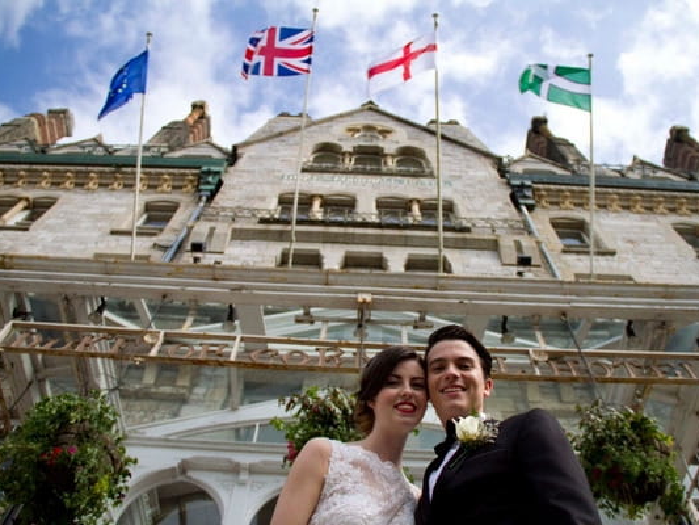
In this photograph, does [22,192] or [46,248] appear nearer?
[46,248]

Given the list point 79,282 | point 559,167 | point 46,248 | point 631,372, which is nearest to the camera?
point 631,372

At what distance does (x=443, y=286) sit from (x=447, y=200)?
11143mm

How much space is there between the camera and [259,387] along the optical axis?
9.68 metres

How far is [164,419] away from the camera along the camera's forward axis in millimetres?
9144

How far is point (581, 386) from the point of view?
10.5m

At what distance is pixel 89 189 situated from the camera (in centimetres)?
1867

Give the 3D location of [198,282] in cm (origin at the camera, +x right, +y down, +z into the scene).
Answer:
(-226, 31, 797)

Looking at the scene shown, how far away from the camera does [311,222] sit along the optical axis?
16326 mm

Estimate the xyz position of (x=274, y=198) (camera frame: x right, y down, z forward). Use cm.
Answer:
(-255, -218, 1811)

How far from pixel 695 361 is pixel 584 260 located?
322 inches

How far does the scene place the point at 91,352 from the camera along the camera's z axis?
6.58 metres

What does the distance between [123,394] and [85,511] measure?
14.3 feet

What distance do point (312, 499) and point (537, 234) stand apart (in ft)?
46.7

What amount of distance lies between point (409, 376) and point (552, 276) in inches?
439

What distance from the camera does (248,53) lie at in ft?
54.3

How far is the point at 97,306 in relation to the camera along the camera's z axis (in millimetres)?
9038

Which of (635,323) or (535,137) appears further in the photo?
(535,137)

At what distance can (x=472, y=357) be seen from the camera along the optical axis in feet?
11.8

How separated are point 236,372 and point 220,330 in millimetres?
1659

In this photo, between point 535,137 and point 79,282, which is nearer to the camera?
point 79,282

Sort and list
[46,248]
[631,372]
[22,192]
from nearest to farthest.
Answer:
[631,372], [46,248], [22,192]

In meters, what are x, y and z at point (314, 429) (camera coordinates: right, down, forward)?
(-0.38, 1.80, 5.66)
